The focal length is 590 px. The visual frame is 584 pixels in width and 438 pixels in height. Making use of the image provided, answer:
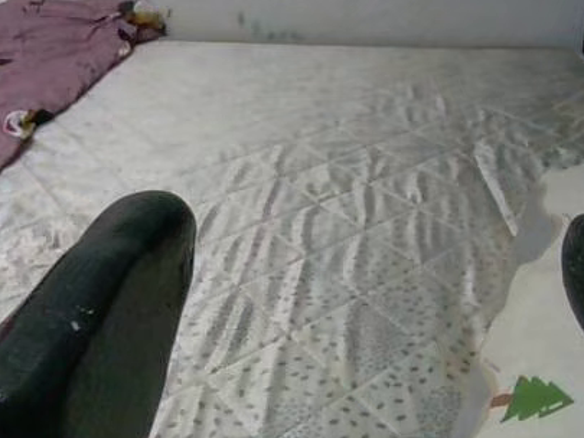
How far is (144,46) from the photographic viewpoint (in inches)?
58.85

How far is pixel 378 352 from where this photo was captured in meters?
0.620

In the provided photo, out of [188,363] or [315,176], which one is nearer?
[188,363]

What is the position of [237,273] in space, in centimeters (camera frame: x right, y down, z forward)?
(-6.6, 6.6, 73.7)

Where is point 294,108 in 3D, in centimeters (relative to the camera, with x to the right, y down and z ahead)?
(0.7, -21.6, 114.2)

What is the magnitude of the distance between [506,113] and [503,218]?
36.3 cm

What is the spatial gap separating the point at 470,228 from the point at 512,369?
1.252 feet

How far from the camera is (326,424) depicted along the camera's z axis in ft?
1.808

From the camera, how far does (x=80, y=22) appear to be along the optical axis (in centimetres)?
148.7

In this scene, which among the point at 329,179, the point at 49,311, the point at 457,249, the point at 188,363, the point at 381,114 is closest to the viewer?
the point at 49,311

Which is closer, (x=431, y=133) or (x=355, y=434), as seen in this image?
(x=355, y=434)

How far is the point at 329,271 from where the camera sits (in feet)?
2.399

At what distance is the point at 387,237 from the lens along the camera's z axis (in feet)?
2.580

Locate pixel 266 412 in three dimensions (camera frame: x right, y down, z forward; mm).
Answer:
(-23, 182, 566)

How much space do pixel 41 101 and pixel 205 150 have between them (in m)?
0.385

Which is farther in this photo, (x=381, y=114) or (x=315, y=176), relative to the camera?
(x=381, y=114)

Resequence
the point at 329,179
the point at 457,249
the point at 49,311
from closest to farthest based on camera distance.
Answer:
the point at 49,311 < the point at 457,249 < the point at 329,179

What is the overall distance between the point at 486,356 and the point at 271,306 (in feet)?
0.897

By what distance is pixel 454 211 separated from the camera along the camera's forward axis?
82.8 centimetres

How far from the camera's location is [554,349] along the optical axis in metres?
0.421

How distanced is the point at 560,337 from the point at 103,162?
788 mm

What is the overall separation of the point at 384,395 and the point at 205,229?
14.00 inches

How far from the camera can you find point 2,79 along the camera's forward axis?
49.98 inches
